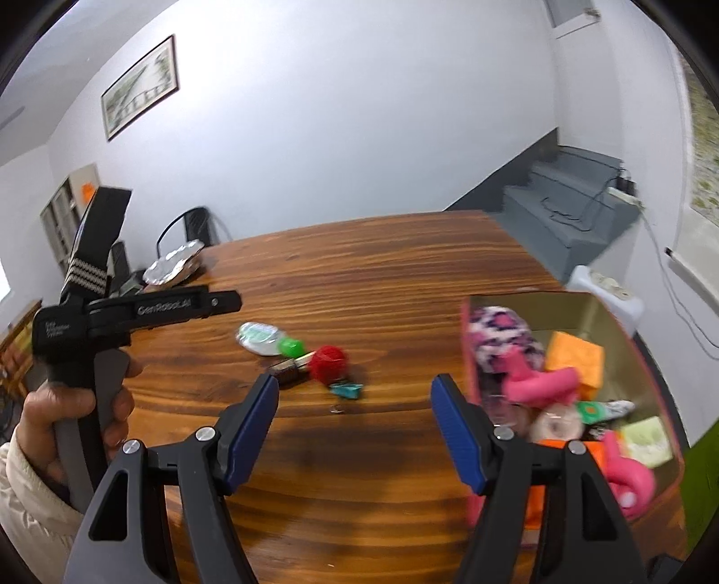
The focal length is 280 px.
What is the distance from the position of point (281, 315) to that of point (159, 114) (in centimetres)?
250.3

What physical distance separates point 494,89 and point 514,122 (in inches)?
10.34

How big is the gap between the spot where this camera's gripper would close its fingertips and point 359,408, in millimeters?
135

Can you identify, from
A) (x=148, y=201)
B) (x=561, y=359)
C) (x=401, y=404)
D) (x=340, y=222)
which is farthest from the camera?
(x=148, y=201)

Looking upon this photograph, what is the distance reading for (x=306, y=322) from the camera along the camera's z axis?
1.240 ft

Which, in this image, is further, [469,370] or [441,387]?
[469,370]

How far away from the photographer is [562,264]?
3.086 feet

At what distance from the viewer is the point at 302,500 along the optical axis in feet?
0.59

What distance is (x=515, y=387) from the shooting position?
0.531 ft

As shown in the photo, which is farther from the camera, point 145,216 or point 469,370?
point 145,216

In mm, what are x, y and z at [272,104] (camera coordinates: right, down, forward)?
(-552, -1378, 1456)

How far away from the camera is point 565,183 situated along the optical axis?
42.09 inches

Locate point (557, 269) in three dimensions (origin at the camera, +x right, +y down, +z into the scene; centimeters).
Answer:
(92.0, -16.8, 98.6)

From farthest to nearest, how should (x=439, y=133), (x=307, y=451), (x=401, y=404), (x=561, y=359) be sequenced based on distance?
(x=439, y=133)
(x=401, y=404)
(x=307, y=451)
(x=561, y=359)

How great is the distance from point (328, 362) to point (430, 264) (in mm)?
284

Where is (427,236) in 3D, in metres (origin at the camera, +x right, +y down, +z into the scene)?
(0.157, -0.148, 0.560)

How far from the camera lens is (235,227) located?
2046mm

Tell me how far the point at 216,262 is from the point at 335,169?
1345 mm

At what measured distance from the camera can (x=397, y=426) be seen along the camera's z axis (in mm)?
226

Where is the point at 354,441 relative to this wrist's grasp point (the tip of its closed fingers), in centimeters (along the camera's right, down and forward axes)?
(0.0, 8.1, 9.1)

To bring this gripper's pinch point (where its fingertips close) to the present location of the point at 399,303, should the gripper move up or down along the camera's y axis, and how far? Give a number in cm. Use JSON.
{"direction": "up", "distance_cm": 4.1}

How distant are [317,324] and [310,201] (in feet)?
5.57

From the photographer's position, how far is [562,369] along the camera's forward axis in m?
0.15

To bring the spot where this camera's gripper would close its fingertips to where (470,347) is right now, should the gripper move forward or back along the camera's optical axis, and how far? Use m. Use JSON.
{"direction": "forward", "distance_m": 0.081}

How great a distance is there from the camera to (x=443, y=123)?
4.613 ft

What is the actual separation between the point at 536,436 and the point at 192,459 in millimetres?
212

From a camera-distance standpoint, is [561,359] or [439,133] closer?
[561,359]
